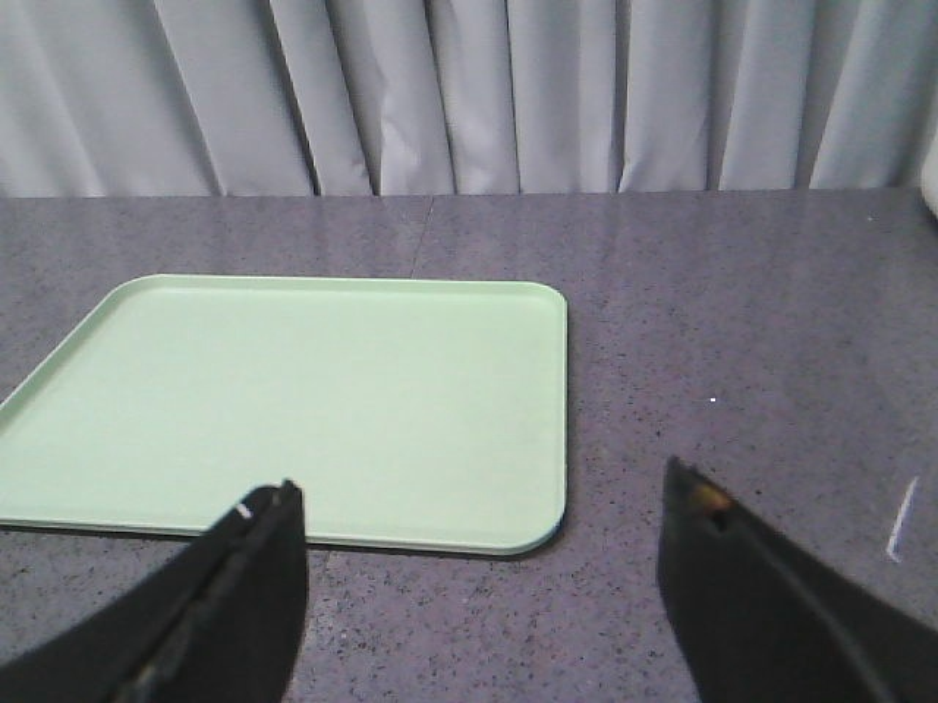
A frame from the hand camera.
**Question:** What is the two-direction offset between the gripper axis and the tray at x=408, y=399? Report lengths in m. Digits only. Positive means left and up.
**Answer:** [0.043, -0.141]

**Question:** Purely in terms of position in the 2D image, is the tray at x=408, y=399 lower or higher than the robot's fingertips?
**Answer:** Higher

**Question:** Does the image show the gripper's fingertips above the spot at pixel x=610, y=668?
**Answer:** Yep

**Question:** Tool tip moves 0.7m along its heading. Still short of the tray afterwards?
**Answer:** Nope

